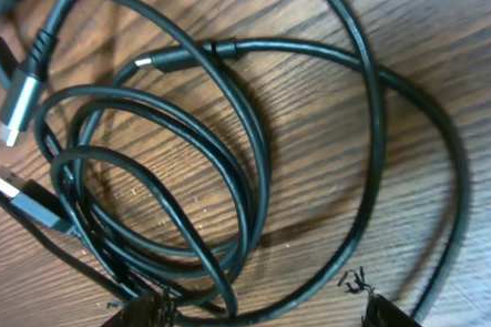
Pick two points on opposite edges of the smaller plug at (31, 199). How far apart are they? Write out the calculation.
True span ≈ 1.4 cm
Opposite edges: (24, 212), (40, 185)
Span in pixels = √((40 - 24)² + (212 - 185)²) = 31 px
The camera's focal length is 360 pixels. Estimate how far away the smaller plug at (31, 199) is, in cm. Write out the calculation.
Depth = focal length · true span / span in pixels = 360 · 1.4 / 31 = 16.3 cm
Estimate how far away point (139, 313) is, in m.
0.077
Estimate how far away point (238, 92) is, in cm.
12.4
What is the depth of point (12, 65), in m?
0.156
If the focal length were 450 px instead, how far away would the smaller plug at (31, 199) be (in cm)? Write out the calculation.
Depth = focal length · true span / span in pixels = 450 · 1.4 / 31 = 20.3 cm
